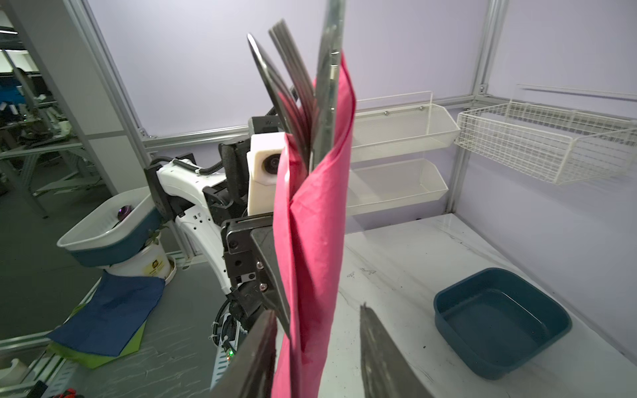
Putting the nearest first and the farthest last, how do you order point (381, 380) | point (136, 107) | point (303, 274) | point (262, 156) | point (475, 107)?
point (381, 380), point (303, 274), point (262, 156), point (136, 107), point (475, 107)

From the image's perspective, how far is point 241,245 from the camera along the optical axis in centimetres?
19.2

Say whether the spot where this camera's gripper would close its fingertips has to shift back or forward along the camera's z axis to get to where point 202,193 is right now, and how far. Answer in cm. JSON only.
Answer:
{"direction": "forward", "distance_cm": 26.9}

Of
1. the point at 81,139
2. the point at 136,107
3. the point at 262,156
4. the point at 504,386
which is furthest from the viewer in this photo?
the point at 81,139

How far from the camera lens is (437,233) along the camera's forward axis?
0.789 metres

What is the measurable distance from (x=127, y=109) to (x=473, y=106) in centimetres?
101.0

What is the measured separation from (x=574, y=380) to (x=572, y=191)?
0.369 metres

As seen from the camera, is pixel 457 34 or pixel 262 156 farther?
pixel 457 34

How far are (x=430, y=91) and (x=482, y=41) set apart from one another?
180mm

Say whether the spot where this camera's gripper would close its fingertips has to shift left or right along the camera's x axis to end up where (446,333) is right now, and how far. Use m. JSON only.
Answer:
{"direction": "right", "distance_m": 0.286}

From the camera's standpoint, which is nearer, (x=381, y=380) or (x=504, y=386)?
(x=381, y=380)

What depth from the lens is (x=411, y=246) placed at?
751 millimetres

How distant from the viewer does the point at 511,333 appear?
1.624 feet

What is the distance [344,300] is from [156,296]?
21.44 inches

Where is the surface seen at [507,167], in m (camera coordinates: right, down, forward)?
(0.580, -0.070, 0.670)

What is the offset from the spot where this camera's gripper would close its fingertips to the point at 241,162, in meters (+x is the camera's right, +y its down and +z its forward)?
(-0.082, -0.083, 0.160)

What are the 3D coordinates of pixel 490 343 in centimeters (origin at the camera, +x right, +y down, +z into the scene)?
(38.2, 30.6, 48.3)

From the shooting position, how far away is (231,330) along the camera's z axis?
56.2 centimetres

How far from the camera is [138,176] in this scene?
87.9cm

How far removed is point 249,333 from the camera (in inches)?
3.08

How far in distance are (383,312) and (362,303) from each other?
57 millimetres

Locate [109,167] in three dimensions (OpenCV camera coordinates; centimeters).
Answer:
(-78.3, -9.0, 85.4)

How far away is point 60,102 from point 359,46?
98.0 centimetres

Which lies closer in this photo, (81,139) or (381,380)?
(381,380)

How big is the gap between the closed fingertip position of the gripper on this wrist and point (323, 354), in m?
0.037

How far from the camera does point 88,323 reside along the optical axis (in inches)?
23.20

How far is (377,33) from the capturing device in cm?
60.0
